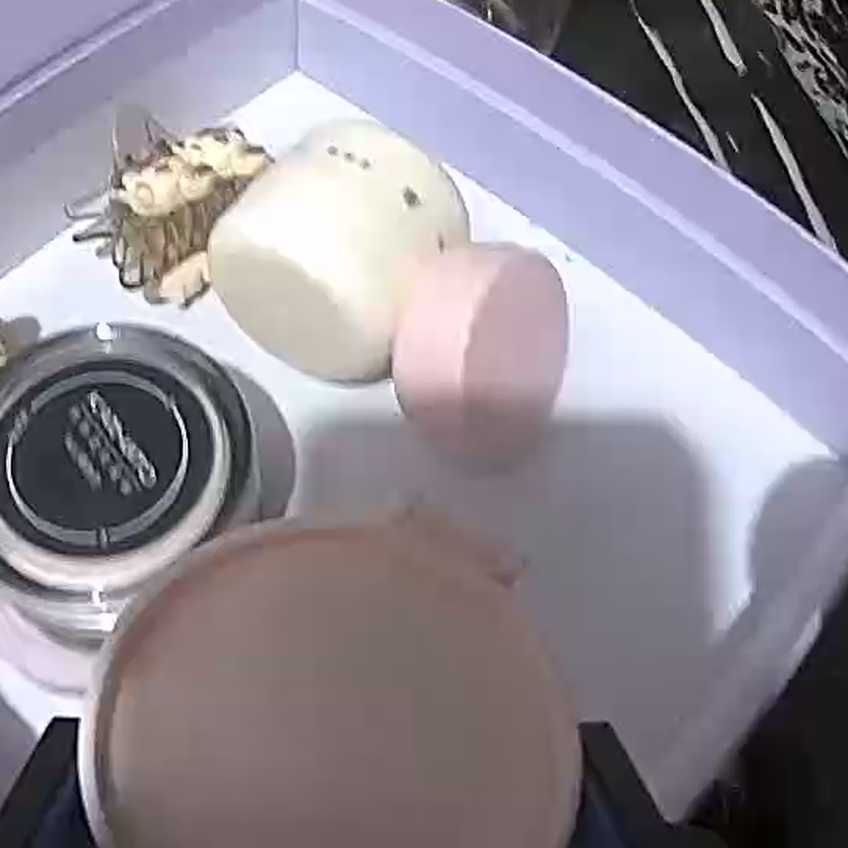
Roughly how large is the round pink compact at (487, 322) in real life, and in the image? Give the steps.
Physical span ≈ 4.8 cm
Edges: (455, 454), (507, 246)
Span in pixels = sqrt((507 - 455)^2 + (454 - 246)^2) = 214 px
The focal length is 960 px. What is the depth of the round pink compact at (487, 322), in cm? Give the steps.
Distance = focal length * physical span / span in pixels = 960 * 4.8 / 214 = 21.5 cm
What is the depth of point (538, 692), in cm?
10.8
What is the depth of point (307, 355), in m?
0.235
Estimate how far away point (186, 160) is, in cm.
22.6
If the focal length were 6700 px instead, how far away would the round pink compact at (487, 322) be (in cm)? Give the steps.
Distance = focal length * physical span / span in pixels = 6700 * 4.8 / 214 = 150.3 cm
